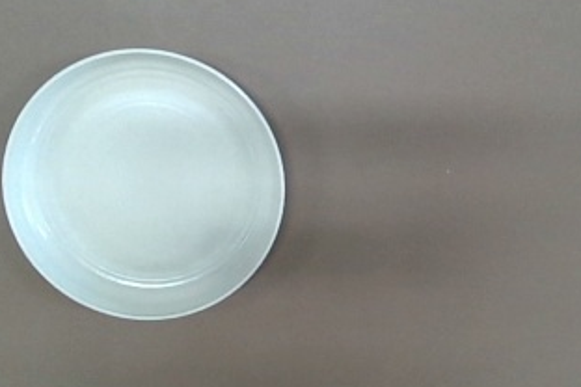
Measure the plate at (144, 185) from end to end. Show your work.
Physical size ≈ 19.8 cm
Opposite edges: (2, 184), (283, 184)
Size in pixels = 283 - 2 = 281 px
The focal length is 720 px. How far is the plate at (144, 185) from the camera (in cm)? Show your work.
Distance from the camera = focal length * physical size / size in pixels = 720 * 19.8 / 281 = 50.7 cm
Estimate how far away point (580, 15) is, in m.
0.517
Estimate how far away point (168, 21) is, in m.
0.510
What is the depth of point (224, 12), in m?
0.510
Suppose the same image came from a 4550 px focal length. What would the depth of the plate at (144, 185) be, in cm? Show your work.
Distance from the camera = focal length * physical size / size in pixels = 4550 * 19.8 / 281 = 320.6 cm
